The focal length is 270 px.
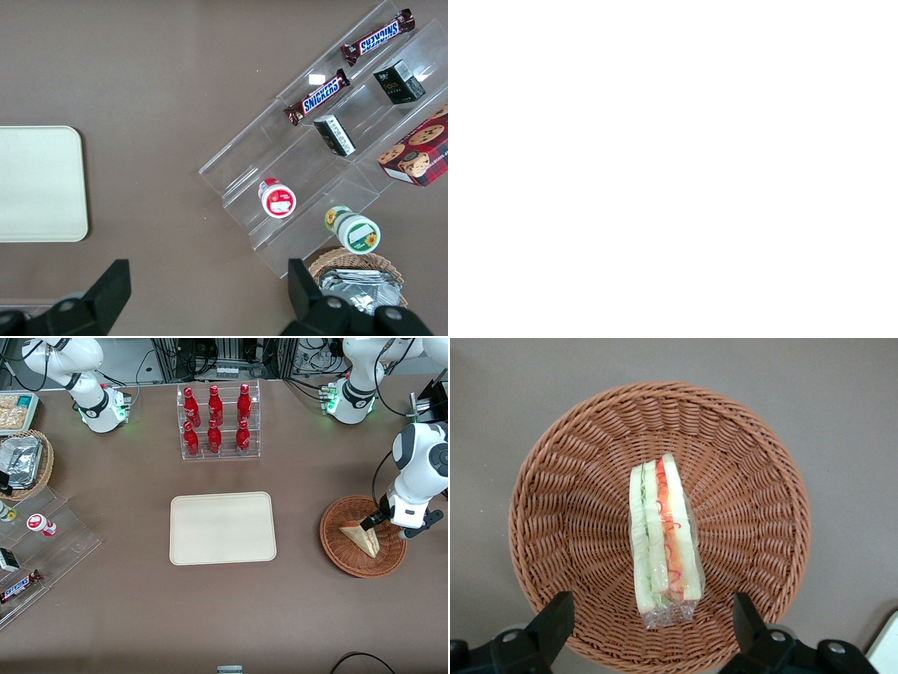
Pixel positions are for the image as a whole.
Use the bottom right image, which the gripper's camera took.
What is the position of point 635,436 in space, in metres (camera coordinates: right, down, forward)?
(-0.043, -0.079, 0.293)

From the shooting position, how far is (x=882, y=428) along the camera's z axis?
305 millimetres

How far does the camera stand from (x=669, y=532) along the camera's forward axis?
8.53 inches

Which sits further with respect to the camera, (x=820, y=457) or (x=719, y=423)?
(x=820, y=457)

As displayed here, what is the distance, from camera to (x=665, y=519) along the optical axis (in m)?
0.223

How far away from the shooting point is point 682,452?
11.46 inches

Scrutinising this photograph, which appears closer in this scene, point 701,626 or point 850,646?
point 850,646

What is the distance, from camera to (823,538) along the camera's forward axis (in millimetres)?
320

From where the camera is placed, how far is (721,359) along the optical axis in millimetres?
295

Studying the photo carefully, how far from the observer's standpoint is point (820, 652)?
95 millimetres

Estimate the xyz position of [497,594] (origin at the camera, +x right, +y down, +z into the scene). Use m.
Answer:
(-0.216, 0.102, 0.325)

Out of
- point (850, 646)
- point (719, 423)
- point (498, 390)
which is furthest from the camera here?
point (498, 390)

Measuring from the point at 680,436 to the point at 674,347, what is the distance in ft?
0.319

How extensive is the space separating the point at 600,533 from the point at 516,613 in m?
0.151

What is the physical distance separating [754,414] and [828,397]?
119 mm

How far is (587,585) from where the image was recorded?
31.2cm

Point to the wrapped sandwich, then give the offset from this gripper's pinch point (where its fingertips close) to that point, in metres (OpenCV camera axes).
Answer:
(664, 541), offset (0.003, -0.028, 0.049)

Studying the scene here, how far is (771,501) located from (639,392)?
0.167 meters
